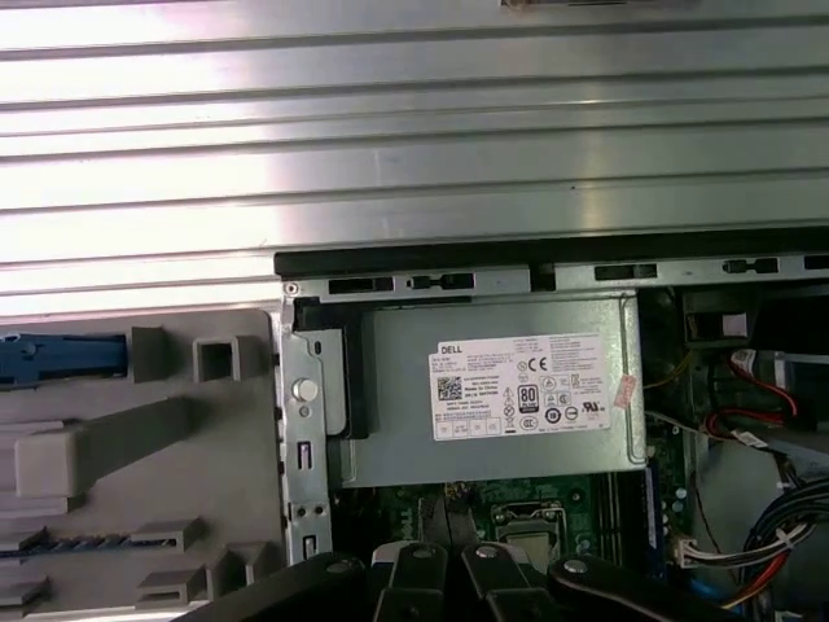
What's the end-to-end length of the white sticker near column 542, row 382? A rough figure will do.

76 mm

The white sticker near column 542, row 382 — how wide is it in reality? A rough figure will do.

41 mm

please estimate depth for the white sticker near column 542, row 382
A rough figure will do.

222 mm

